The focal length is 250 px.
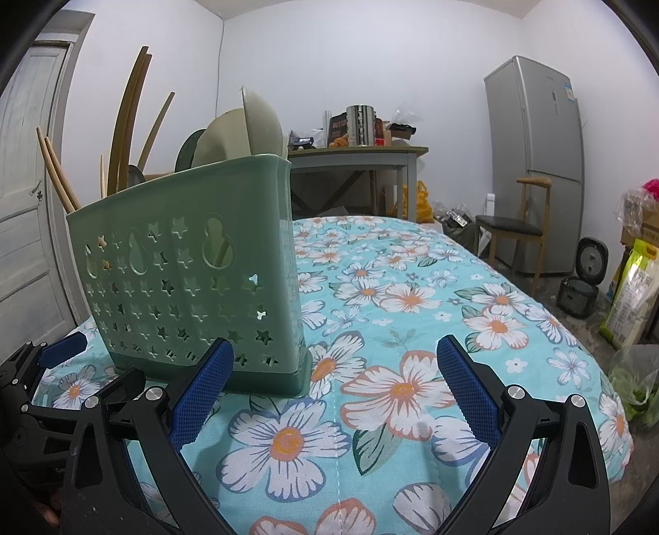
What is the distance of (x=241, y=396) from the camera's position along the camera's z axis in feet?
0.44

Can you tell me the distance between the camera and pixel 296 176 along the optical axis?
180.3cm

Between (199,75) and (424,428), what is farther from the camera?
(199,75)

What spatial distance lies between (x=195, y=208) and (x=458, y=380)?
140 mm

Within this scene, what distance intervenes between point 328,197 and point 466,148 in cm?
125.2

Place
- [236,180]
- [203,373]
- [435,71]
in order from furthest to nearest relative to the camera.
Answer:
[435,71] > [236,180] > [203,373]

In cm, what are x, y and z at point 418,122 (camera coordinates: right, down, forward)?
(67.7, -122.5, 175.1)

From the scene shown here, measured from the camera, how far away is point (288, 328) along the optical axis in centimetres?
13.2

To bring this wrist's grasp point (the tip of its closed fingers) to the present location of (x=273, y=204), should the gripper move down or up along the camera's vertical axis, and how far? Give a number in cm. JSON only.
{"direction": "up", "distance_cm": 6.7}

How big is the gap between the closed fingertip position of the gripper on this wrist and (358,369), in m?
0.05

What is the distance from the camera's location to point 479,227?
1.50m

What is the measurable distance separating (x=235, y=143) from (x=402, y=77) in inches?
88.94

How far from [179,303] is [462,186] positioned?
7.212 feet

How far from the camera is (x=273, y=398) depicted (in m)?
0.14

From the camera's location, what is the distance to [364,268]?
0.35 m

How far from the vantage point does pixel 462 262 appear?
1.097 ft

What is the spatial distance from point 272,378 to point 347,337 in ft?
0.25

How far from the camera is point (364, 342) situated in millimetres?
190

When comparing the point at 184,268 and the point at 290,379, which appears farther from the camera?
the point at 290,379

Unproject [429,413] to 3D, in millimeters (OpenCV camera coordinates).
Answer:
(53, 81, 121)

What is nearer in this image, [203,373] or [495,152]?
[203,373]

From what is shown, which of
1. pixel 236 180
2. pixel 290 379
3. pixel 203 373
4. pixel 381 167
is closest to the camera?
pixel 203 373

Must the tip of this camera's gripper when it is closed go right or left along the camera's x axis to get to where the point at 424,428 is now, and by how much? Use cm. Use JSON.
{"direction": "right", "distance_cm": 4.6}

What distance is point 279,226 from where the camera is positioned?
11.6 centimetres

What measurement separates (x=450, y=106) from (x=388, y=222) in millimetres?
1853

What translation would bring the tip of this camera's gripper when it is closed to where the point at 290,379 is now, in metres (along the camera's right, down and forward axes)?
(-0.029, 0.028, 0.011)

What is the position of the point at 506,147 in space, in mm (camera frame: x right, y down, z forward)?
(1308, -955, 1447)
